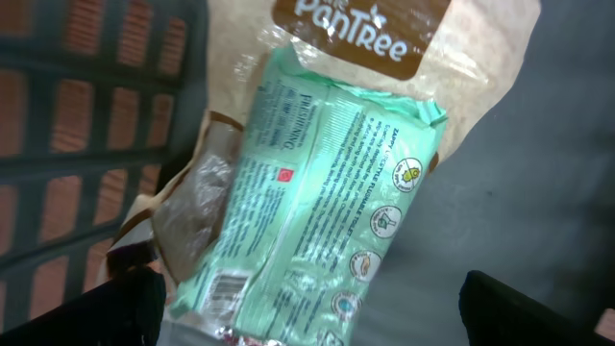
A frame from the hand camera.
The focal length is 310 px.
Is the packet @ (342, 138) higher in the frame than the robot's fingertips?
Yes.

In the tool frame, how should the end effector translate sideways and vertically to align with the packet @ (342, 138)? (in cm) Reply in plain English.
Shift 1.3 cm to the right and 3.5 cm up.

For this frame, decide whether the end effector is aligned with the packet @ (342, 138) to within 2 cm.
no

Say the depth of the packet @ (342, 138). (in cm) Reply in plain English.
Its depth is about 10.9 cm.

